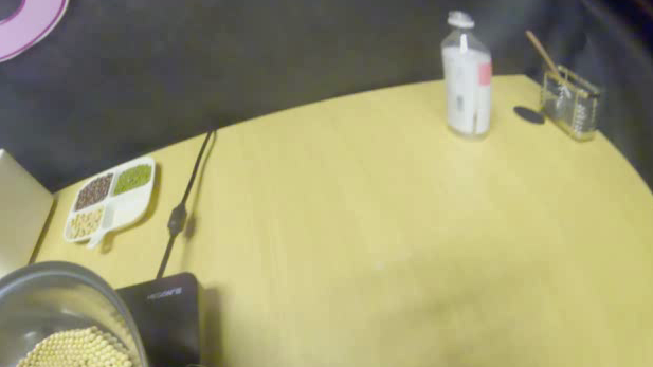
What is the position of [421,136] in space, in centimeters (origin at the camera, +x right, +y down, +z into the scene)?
(13.4, -7.6, 45.4)

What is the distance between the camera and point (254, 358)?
0.245 metres

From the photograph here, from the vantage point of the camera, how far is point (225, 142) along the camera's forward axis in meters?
0.514

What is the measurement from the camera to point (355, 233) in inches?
13.45

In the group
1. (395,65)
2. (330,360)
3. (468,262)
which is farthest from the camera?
(395,65)

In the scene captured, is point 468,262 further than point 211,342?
Yes

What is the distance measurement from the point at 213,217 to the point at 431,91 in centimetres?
43.0

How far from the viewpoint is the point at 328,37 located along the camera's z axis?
0.471 m

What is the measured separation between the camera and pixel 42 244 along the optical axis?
1.297ft

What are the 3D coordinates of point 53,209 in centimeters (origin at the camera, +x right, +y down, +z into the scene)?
(-47.9, 2.9, 46.2)

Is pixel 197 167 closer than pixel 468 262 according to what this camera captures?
No

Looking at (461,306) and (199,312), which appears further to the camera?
(461,306)

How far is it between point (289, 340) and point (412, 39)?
51.4cm

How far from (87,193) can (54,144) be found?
118 mm

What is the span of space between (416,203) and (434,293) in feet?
0.385

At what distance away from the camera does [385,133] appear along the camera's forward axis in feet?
1.540

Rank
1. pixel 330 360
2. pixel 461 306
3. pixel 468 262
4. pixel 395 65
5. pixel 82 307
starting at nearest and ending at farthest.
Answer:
pixel 82 307 → pixel 330 360 → pixel 461 306 → pixel 468 262 → pixel 395 65

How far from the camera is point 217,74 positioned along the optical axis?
466mm

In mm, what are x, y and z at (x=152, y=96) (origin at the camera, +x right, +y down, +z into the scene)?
(-245, -163, 456)

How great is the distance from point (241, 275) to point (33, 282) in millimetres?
198

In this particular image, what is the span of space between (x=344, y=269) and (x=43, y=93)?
1.625 ft

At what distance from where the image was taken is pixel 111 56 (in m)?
0.384

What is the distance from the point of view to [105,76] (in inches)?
15.70
